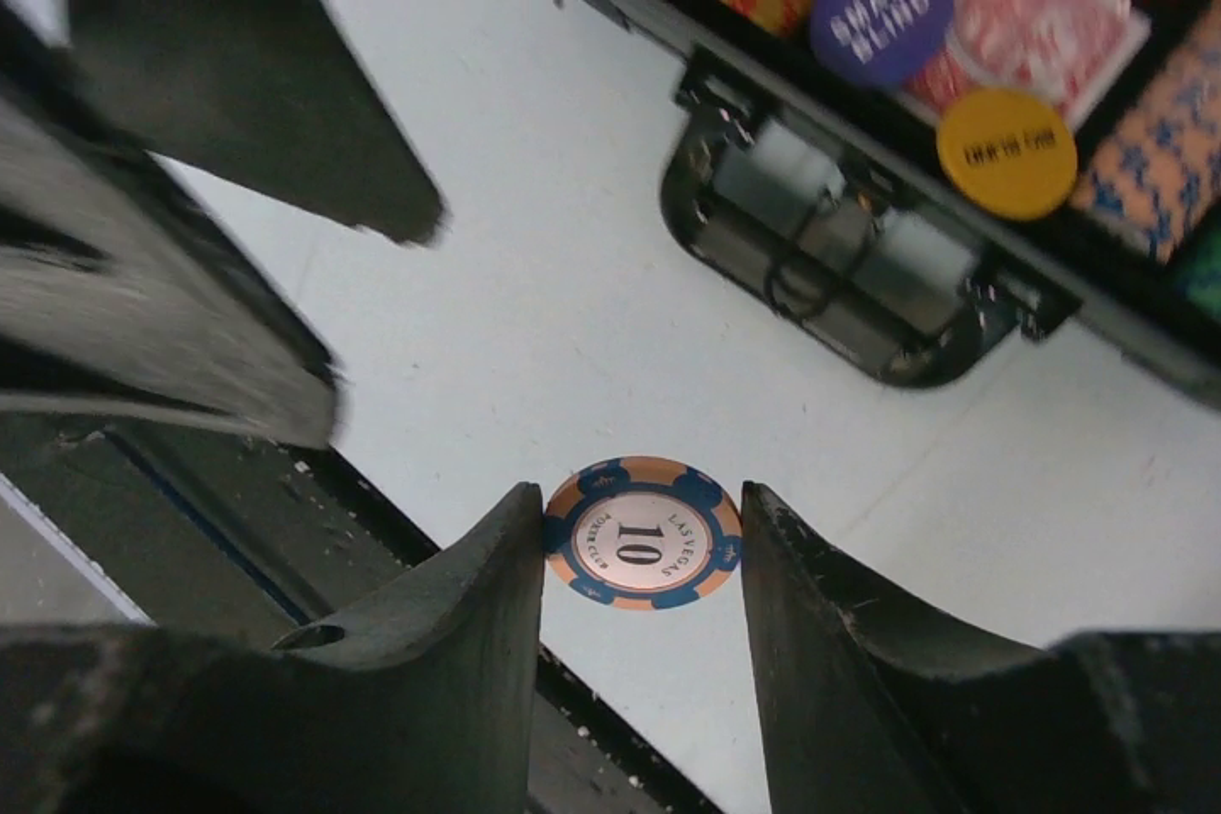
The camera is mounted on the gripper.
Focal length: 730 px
**Question:** Please report the distance between the lens and the chip at pixel (643,518). [m] Just the number.
**Answer:** 0.139

**Question:** Check whether the width of the chip at pixel (643,518) is under 0.04 metres. True or false?
**Answer:** true

